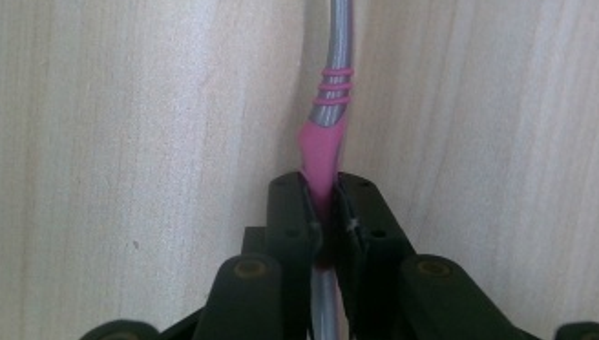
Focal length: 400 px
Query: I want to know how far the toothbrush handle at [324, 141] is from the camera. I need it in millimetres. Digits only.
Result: 89
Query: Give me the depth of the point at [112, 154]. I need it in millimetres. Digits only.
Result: 108
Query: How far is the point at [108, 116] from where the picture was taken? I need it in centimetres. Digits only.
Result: 10.6
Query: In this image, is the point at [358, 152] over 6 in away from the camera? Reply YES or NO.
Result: NO
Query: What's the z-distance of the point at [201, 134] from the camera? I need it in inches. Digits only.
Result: 4.3
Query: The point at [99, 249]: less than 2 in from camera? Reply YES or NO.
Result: NO
